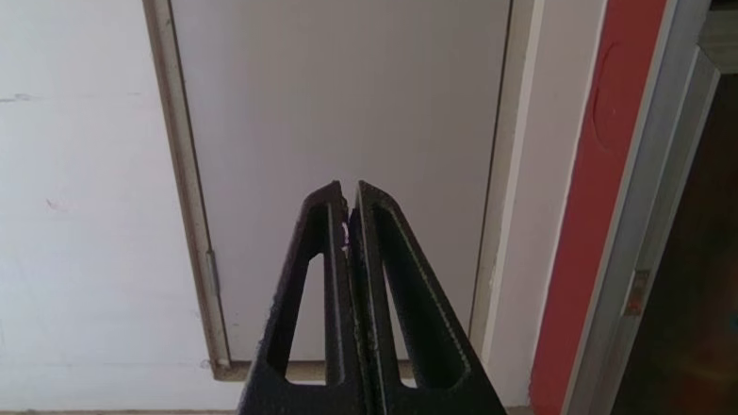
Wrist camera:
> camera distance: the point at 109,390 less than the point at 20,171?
no
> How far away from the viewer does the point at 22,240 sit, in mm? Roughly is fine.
1079
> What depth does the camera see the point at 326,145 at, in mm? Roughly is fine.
1047
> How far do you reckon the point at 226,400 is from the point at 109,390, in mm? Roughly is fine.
271
